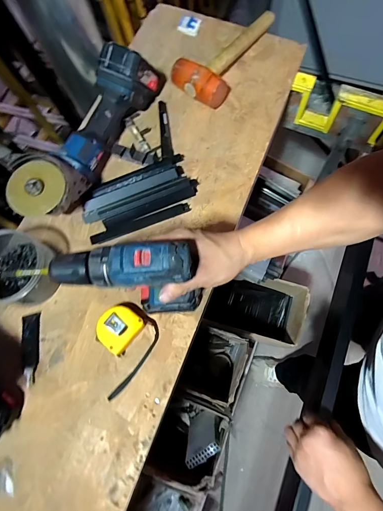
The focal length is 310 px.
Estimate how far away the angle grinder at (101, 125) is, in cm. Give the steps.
Edge pixels: (141, 55), (18, 215)
Actual span ≈ 36.8 cm
Apparent span = sqrt((141 - 18)^2 + (215 - 55)^2) = 202 px
Depth = focal length * actual span / apparent span = 310 * 36.8 / 202 = 56.5 cm
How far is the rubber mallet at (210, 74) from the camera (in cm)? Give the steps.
Edge pixels: (267, 11), (207, 106)
Actual span ≈ 23.8 cm
Apparent span = sqrt((267 - 207)^2 + (106 - 11)^2) = 112 px
Depth = focal length * actual span / apparent span = 310 * 23.8 / 112 = 65.9 cm
